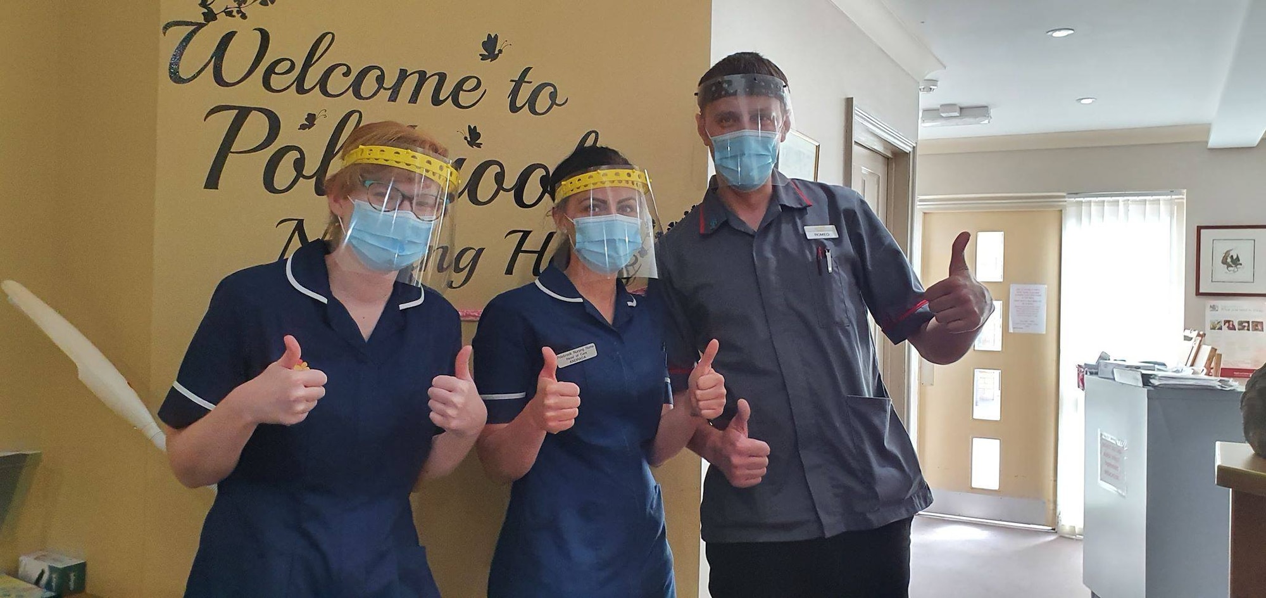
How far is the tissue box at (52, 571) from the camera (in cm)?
156.6
